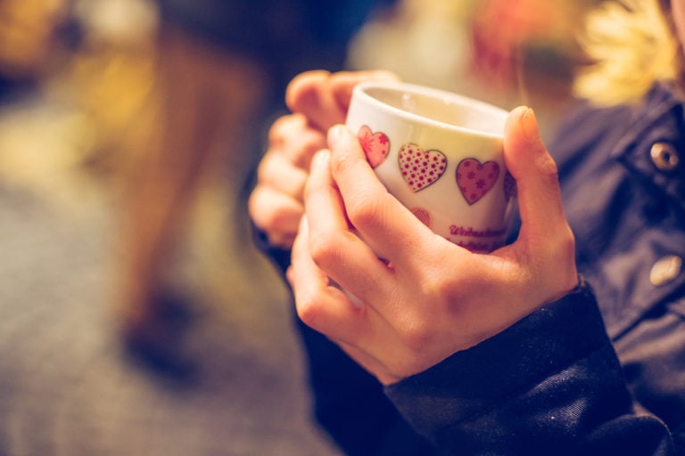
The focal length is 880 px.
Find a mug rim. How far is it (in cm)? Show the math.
Location: (431, 93)
Opposite edges: (354, 86), (504, 122)
Apparent size = sqrt((504 - 354)^2 + (122 - 86)^2) = 154 px
Physical size: about 8.3 cm
Distance from the camera = focal length * physical size / apparent size = 880 * 8.3 / 154 = 47.4 cm
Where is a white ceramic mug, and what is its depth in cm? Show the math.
Location: (439, 158)
Opposite edges: (367, 82), (507, 233)
Apparent size = sqrt((507 - 367)^2 + (233 - 82)^2) = 206 px
Physical size: about 9.7 cm
Distance from the camera = focal length * physical size / apparent size = 880 * 9.7 / 206 = 41.4 cm
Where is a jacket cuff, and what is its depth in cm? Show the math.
Location: (501, 365)
Opposite edges: (403, 415), (599, 313)
Apparent size = sqrt((599 - 403)^2 + (415 - 313)^2) = 221 px
Physical size: about 10.6 cm
Distance from the camera = focal length * physical size / apparent size = 880 * 10.6 / 221 = 42.2 cm
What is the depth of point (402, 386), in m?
0.435
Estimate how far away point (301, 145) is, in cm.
53.0
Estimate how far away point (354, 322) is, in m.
0.426
